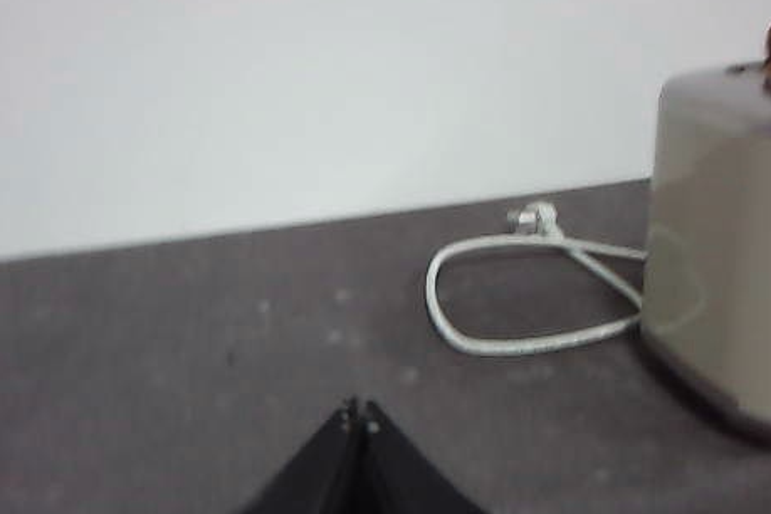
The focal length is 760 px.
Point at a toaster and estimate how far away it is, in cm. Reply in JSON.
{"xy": [766, 272], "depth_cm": 36.8}
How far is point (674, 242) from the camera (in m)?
0.432
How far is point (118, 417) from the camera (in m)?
0.484
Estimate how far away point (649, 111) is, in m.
0.846
